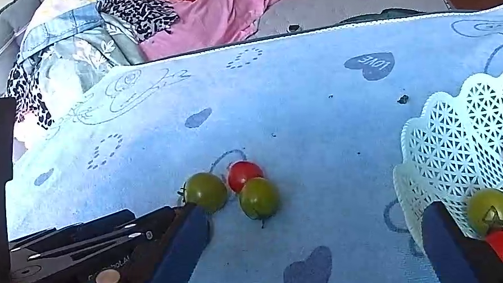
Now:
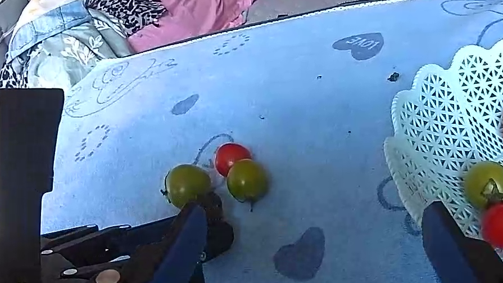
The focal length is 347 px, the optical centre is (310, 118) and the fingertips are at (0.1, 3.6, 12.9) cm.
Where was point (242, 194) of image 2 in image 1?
[254, 211]
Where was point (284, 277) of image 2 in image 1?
out of view
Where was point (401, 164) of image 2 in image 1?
[408, 190]
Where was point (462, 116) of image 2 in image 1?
[468, 143]
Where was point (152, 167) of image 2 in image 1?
[165, 179]
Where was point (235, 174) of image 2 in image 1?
[247, 191]
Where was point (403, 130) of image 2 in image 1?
[411, 157]
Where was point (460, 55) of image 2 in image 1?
[469, 83]
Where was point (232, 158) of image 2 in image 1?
[245, 176]
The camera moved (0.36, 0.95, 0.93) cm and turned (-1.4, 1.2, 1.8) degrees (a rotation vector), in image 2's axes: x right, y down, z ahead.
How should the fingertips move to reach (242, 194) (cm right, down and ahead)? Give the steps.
Same point in image 1: (254, 211)
Lens distortion: too large to triangulate
Estimated depth ≈ 22.9 cm
Right of the camera ≈ -4.6 cm
Down from the camera ≈ 5.2 cm
Offset = (right, down, depth) - fingertips = (-4.6, 5.2, 22.9) - (0.1, 3.6, 12.9) = (-4.7, 1.6, 10.0) cm
Between the fingers? no
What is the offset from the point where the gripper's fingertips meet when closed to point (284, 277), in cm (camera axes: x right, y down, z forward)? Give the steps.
Same point in image 1: out of view, so can't triangulate
Estimated depth ≈ 18.7 cm
Right of the camera ≈ -1.5 cm
Down from the camera ≈ 9.3 cm
Offset = (right, down, depth) - fingertips = (-1.5, 9.3, 18.7) - (0.1, 3.6, 12.9) = (-1.6, 5.7, 5.8) cm
Between the fingers? no
